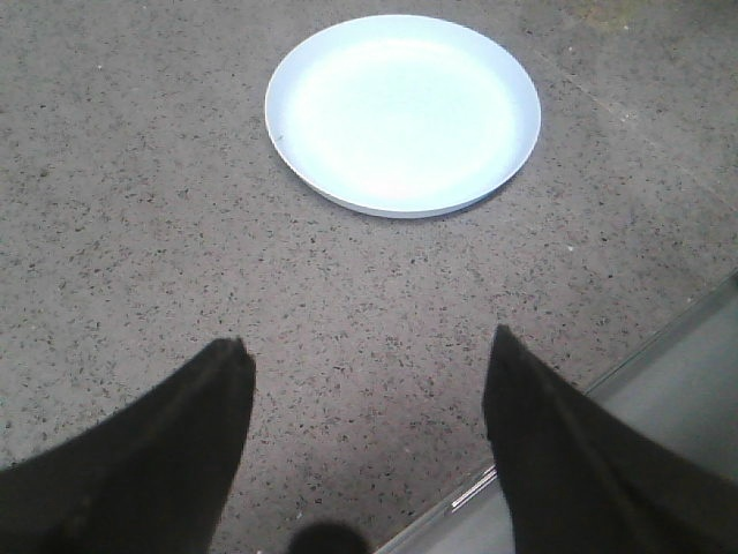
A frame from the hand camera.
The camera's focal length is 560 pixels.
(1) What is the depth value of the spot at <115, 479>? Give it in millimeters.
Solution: Close to 70 millimeters.
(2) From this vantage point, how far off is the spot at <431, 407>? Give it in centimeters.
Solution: The spot at <431, 407> sits about 28.9 centimeters away.
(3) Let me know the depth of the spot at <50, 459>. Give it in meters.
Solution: It's about 0.072 meters away.
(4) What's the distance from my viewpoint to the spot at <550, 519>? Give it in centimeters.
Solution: Roughly 8.9 centimeters.
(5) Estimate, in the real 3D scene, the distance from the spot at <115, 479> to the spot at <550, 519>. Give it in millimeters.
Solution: About 64 millimeters.
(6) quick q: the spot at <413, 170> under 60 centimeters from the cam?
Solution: yes
